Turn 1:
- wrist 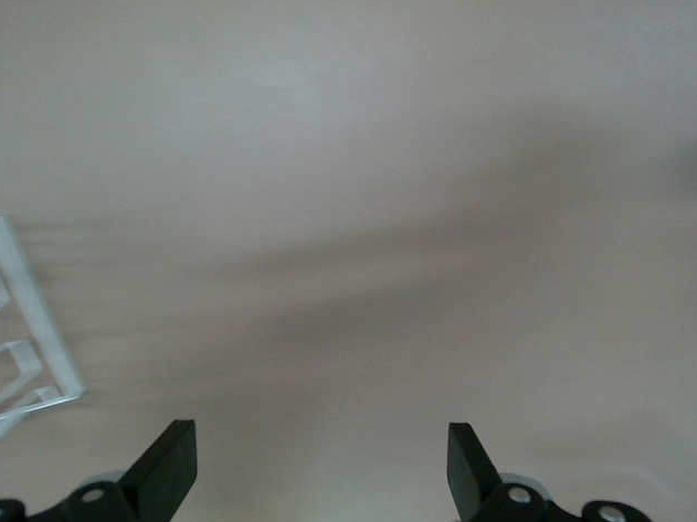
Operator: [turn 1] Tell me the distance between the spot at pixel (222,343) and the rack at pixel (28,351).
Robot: Approximately 0.226 m
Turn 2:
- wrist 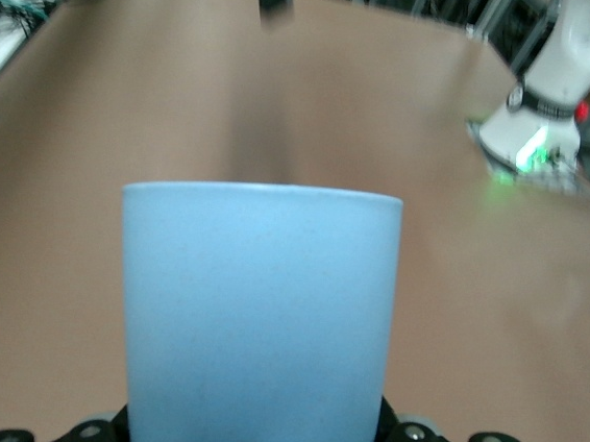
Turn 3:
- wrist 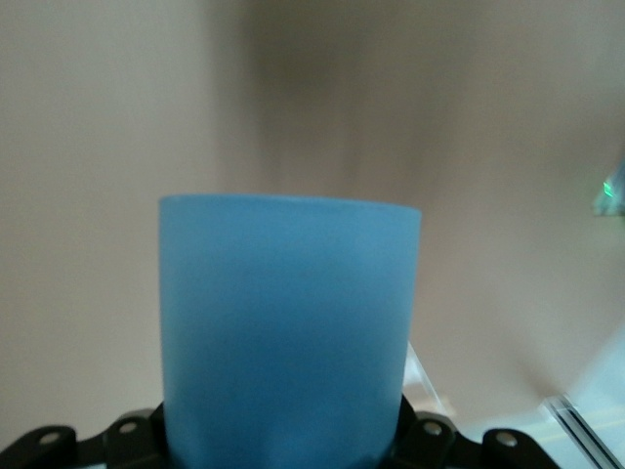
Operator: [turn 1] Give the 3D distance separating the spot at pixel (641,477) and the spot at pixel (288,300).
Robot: Approximately 0.619 m
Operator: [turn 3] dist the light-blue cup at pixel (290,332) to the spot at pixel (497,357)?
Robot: Approximately 0.719 m
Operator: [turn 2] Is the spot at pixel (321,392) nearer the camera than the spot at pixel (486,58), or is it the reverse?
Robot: The spot at pixel (321,392)
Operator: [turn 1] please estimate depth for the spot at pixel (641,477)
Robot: Approximately 0.656 m
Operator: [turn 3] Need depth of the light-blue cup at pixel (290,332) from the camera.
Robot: Approximately 0.088 m
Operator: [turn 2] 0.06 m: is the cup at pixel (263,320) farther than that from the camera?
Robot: Yep
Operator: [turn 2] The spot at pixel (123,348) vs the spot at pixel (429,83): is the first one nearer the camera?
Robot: Yep
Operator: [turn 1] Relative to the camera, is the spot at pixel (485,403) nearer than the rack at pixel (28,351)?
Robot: Nope
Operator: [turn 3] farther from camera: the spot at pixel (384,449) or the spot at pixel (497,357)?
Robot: The spot at pixel (497,357)
